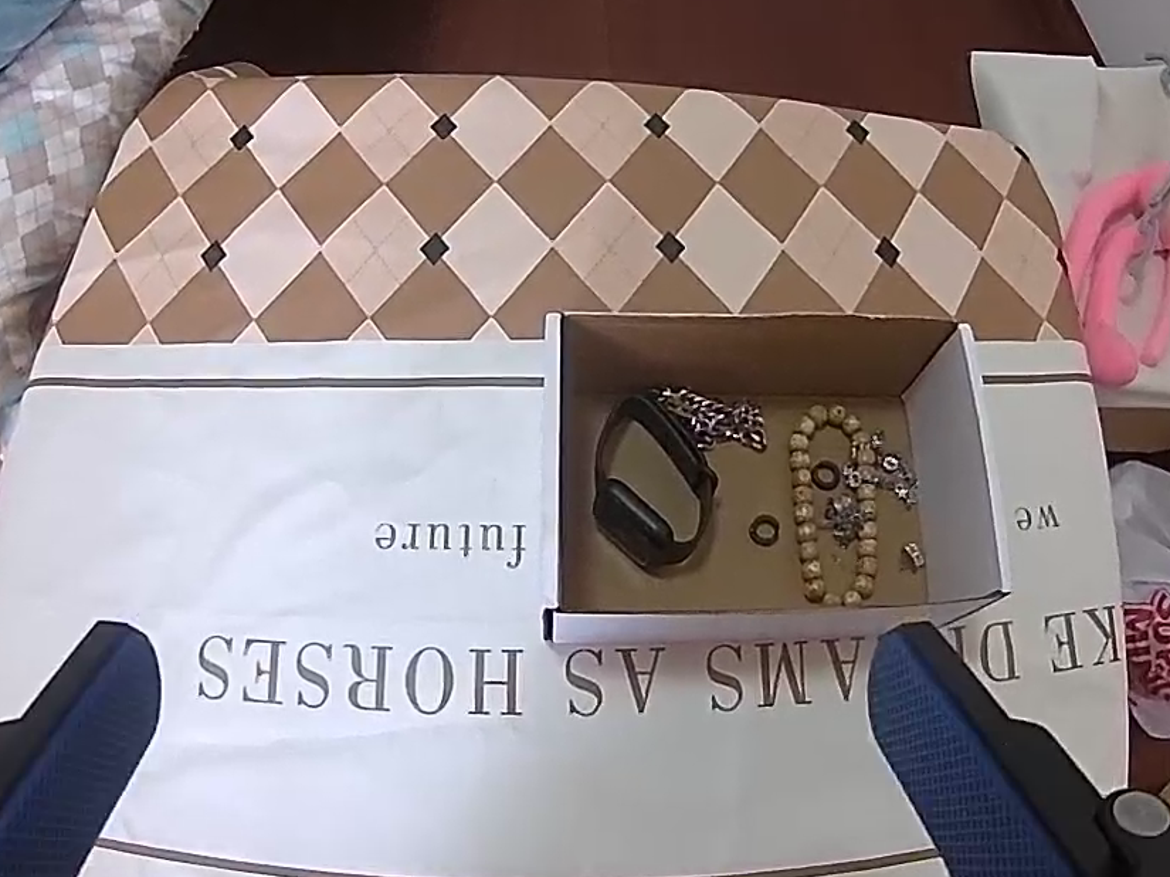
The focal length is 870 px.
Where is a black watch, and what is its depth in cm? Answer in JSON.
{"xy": [631, 522], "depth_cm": 34.8}
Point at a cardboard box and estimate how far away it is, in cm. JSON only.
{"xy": [908, 375], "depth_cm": 38.0}
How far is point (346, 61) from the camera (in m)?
1.139
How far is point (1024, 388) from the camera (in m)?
0.400
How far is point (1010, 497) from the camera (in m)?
0.375
